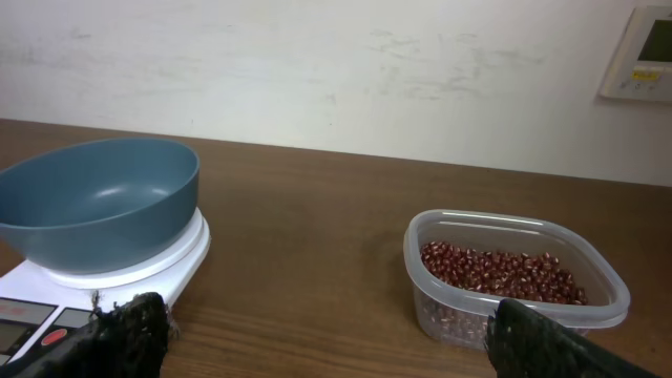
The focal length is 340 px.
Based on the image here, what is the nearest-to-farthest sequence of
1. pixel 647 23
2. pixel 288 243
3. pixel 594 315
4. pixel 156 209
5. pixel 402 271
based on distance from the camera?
pixel 594 315 < pixel 156 209 < pixel 402 271 < pixel 288 243 < pixel 647 23

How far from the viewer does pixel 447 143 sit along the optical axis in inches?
23.47

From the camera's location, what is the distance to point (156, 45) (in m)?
0.585

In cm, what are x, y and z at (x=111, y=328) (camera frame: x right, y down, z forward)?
(-4.7, 3.0, 7.2)

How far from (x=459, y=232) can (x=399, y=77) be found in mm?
320

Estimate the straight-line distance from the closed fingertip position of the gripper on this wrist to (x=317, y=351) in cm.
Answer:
20.5

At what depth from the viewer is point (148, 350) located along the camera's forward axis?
0.282 feet

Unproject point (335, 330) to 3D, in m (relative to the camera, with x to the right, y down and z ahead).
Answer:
(0.002, 0.122, 0.293)

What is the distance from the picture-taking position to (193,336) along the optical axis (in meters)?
0.280

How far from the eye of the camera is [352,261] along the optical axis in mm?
370

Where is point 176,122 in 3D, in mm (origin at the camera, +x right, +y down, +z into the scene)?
(-298, -126, 649)

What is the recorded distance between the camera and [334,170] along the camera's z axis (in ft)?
1.849

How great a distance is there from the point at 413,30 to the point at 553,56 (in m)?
0.215

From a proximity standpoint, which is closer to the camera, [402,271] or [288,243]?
[402,271]

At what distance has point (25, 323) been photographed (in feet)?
0.853

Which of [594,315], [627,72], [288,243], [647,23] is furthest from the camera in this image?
[627,72]

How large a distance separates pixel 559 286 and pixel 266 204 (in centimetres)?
34.0

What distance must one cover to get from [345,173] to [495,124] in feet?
0.869

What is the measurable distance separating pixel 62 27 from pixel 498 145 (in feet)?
2.587

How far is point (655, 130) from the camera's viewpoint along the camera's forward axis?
54.0cm

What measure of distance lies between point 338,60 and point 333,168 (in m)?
0.177

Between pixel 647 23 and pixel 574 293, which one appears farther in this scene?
pixel 647 23

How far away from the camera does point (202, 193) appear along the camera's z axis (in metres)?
0.479

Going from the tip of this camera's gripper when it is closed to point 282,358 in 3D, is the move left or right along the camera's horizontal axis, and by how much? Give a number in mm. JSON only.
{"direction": "left", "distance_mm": 39}

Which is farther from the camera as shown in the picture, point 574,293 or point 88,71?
point 88,71

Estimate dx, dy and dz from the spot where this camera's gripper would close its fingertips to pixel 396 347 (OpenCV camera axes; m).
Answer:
(0.053, 0.097, 0.187)

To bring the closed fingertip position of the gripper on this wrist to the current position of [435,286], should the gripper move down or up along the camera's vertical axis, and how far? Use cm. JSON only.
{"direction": "down", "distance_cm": 3.5}
